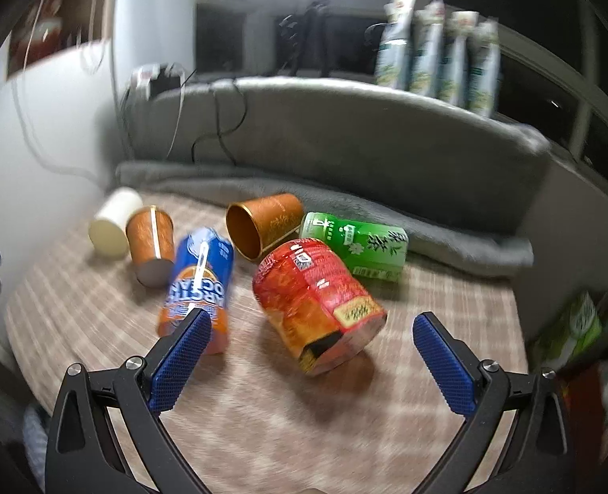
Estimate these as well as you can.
Depth reading at the spot at (x=496, y=270)? (Unit: meters)
The spot at (x=496, y=270) sits about 0.255 metres away.
Work out how far the red cup at (x=317, y=298) is from the camera's viewpoint. (Unit: meters)
Looks like 0.168 metres.
In this picture, how far from the camera is the spot at (x=364, y=98)? (Unit: meters)
It's 0.266 metres away.
